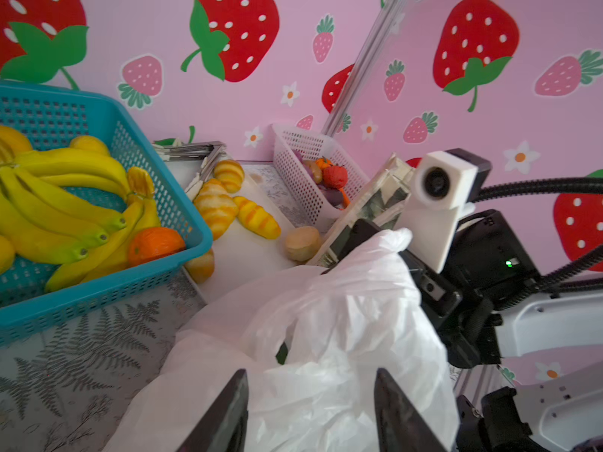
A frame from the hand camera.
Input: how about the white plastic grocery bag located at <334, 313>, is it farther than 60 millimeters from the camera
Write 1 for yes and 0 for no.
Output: 1
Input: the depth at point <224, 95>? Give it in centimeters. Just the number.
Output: 60.1
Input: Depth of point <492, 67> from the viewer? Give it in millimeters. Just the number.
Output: 556
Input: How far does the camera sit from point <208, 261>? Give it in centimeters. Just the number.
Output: 41.9
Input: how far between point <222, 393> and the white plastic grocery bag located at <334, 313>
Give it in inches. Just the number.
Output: 2.6
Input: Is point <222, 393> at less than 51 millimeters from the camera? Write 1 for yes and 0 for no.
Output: 0
